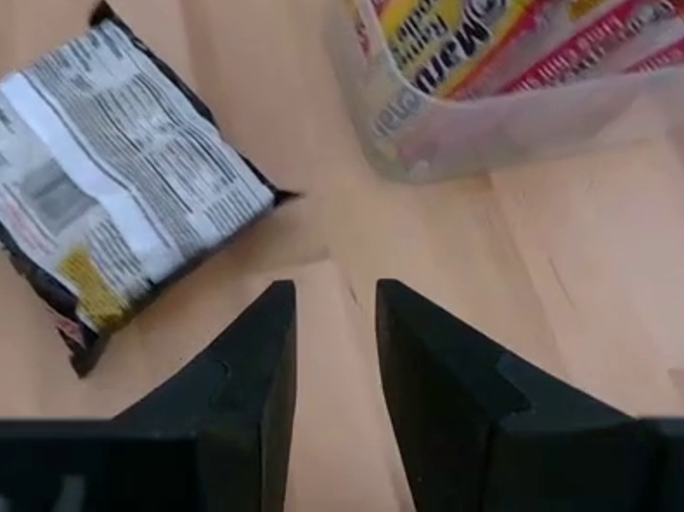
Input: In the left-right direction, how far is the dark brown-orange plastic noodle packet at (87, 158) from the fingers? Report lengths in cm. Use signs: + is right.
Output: -9.6
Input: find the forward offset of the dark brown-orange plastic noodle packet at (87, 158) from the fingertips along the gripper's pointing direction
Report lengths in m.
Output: 0.130
